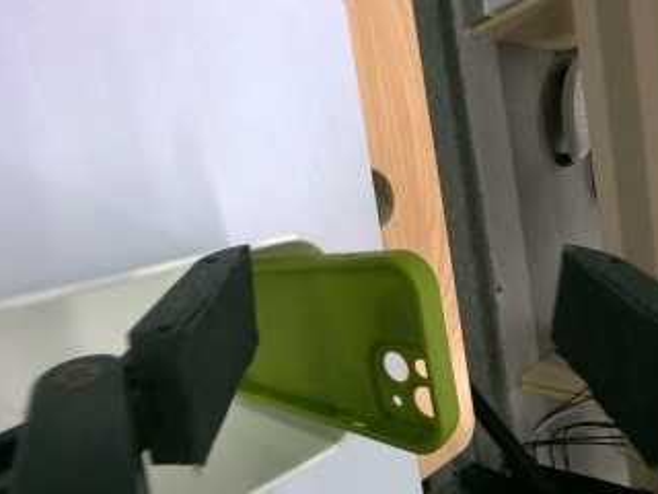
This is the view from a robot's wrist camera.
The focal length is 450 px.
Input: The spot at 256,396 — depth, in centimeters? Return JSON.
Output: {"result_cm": 22.9}
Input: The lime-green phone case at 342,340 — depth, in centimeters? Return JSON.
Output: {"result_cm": 18.2}
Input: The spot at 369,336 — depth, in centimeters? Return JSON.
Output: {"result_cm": 17.1}
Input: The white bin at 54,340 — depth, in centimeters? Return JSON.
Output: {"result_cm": 22.0}
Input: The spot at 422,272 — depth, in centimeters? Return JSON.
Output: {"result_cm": 15.0}
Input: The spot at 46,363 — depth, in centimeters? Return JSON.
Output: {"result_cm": 21.8}
